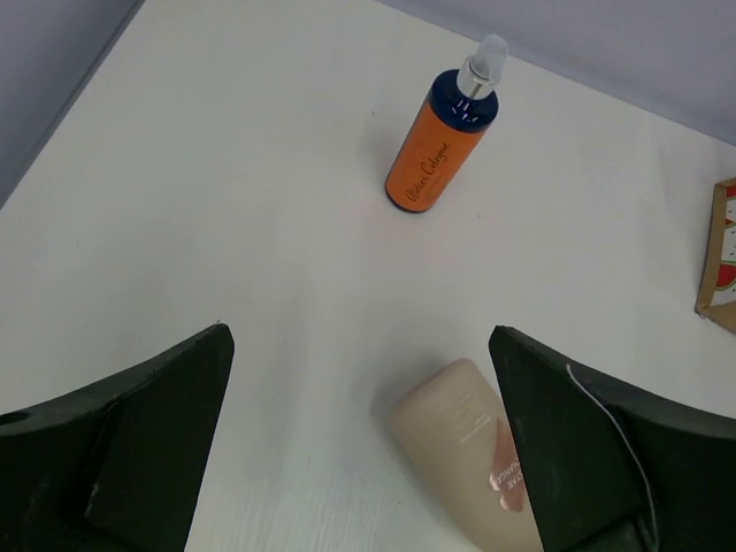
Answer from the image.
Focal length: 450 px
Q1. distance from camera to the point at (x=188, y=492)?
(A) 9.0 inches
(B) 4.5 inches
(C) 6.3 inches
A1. (B)

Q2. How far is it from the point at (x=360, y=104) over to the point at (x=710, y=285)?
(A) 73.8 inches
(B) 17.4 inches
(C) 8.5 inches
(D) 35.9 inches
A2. (B)

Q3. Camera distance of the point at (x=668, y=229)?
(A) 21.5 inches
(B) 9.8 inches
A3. (A)

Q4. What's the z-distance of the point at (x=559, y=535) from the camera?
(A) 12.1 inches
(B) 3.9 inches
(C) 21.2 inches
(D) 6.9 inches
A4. (B)

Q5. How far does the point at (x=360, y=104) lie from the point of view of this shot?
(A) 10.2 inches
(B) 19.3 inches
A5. (B)

